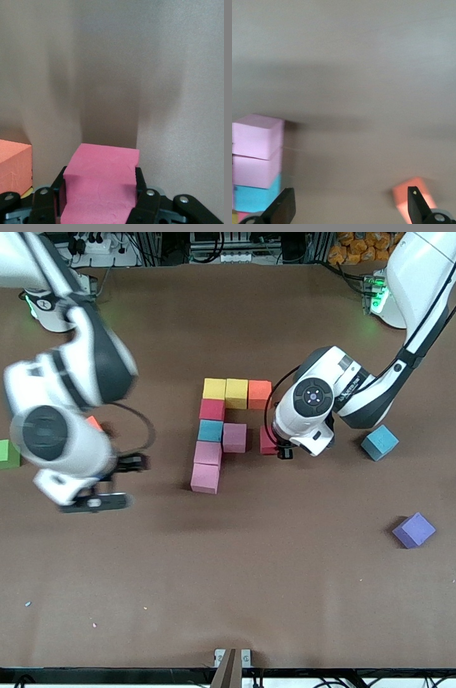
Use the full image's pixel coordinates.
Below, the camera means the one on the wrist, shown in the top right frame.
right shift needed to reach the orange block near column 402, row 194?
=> yes
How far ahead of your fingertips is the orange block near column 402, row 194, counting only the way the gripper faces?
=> approx. 215 millimetres
